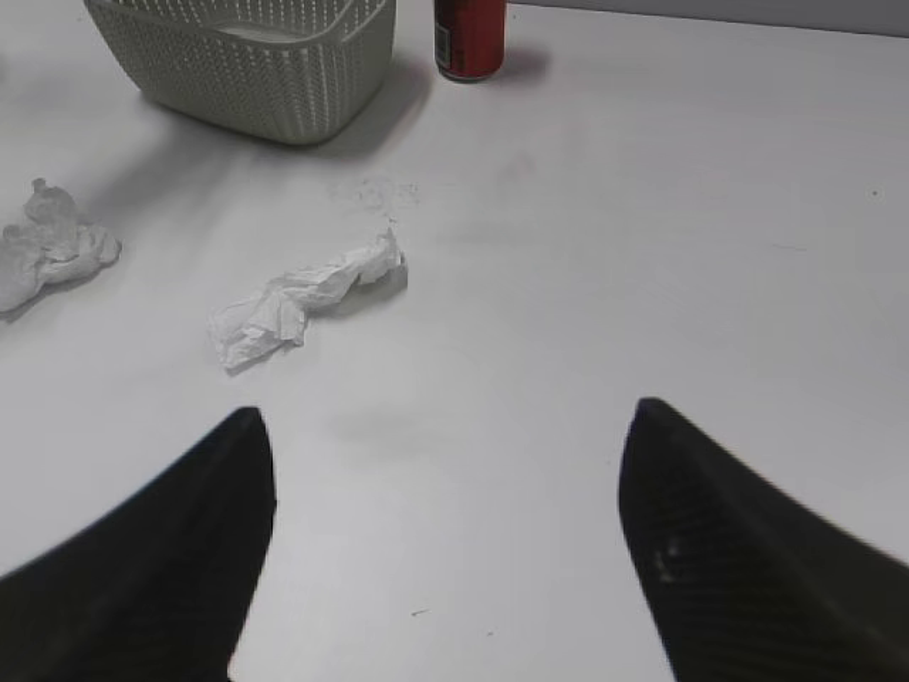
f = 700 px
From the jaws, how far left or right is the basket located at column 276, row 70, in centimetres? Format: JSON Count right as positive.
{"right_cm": -10.3}

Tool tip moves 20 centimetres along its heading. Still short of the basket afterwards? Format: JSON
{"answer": true}

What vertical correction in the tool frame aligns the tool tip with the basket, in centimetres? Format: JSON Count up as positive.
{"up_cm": 3.1}

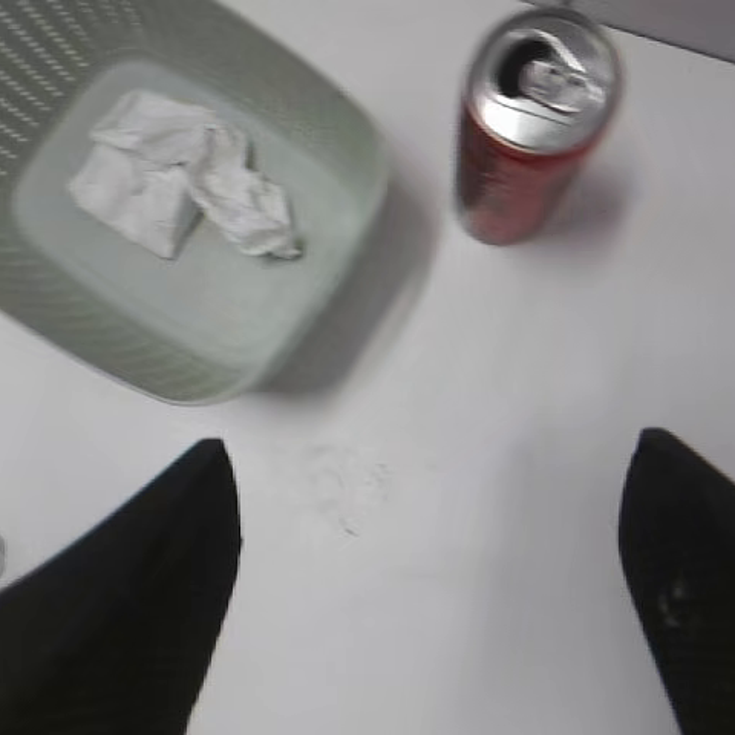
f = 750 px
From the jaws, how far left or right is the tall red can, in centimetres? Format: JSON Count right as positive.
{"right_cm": 4.2}

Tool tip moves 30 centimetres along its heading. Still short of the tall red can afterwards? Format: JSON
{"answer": false}

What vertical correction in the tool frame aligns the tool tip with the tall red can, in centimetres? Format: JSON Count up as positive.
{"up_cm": 4.7}

